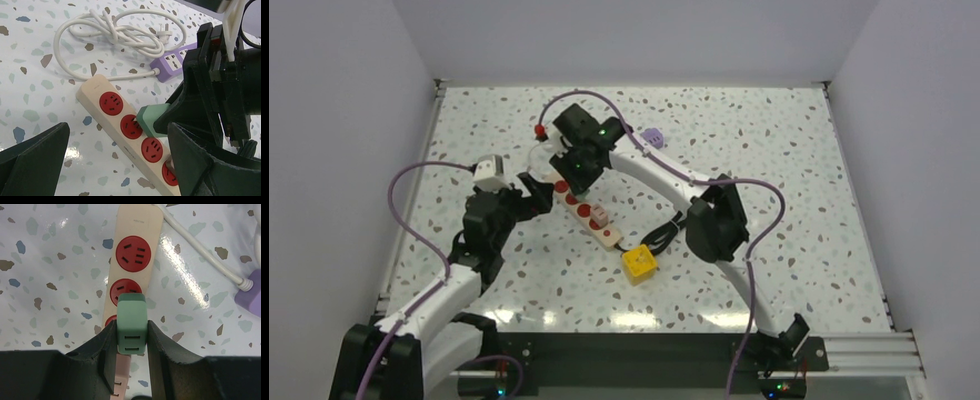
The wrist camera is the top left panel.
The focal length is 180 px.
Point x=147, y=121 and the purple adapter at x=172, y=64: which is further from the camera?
The purple adapter at x=172, y=64 is the more distant one.
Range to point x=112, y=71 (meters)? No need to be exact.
The camera is 0.32 m from point x=112, y=71.
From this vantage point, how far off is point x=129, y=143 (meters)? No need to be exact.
Roughly 0.25 m.
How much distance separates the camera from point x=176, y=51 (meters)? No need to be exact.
About 0.38 m from the camera.
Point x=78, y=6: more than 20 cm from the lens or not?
yes
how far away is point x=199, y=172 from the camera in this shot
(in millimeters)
87 mm from the camera.
